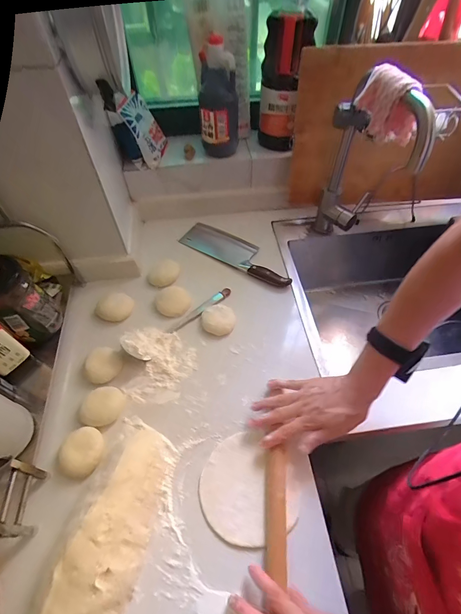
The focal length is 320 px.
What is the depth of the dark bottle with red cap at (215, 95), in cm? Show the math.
Edge pixels: (218, 34), (218, 158)
Actual size ≈ 26.2 cm
Size in the image = 158 - 34 = 124 px
Depth = focal length × actual size / size in the image = 320 × 26.2 / 124 = 67.6 cm
